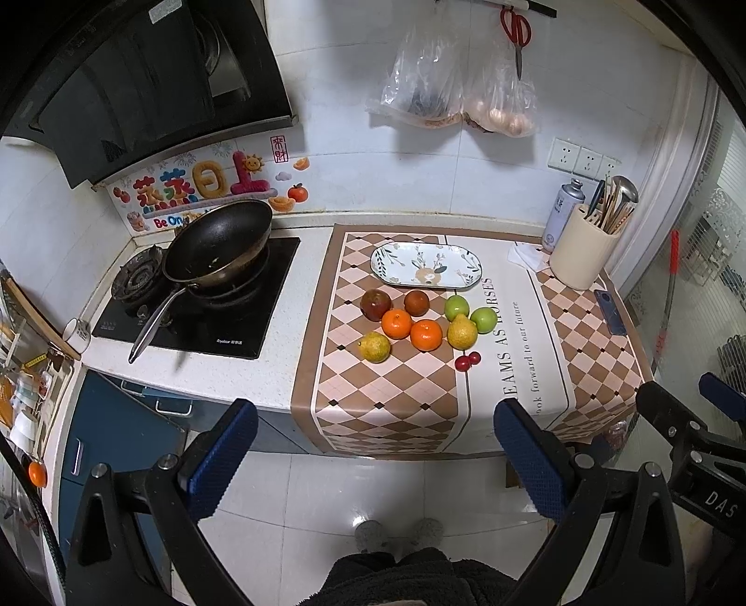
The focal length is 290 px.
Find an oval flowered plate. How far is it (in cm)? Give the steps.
Position in the image: (400, 264)
Edges: (371, 261), (481, 268)
Size in pixels = √((481 - 371)² + (268 - 261)²) = 110 px
Actual size ≈ 27.9 cm
Depth = focal length × actual size / size in pixels = 290 × 27.9 / 110 = 73.6 cm
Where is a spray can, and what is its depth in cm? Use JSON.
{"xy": [568, 196], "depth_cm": 60.4}
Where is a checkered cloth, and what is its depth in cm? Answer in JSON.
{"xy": [397, 404], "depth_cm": 50.0}
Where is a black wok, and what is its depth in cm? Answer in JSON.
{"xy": [221, 244], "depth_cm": 70.3}
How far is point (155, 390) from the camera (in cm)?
54.2
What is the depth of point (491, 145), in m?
0.60
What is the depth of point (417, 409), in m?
0.49
